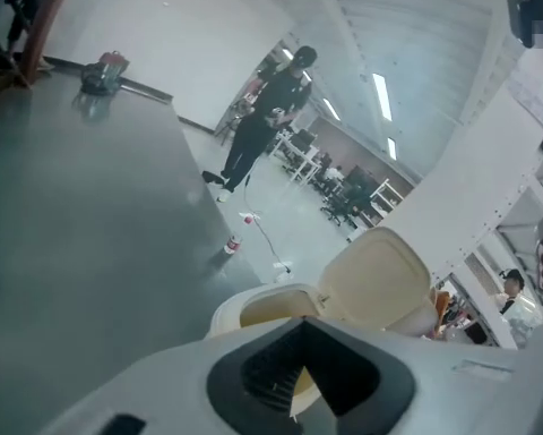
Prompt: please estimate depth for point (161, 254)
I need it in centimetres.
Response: Somewhere near 66.3cm.

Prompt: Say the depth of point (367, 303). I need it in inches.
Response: Somewhere near 11.7in.

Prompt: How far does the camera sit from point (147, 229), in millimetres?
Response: Around 708mm.

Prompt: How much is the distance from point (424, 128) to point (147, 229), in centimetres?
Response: 428.1cm or so.

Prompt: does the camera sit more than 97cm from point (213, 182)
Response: yes

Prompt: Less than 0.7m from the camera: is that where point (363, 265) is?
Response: yes

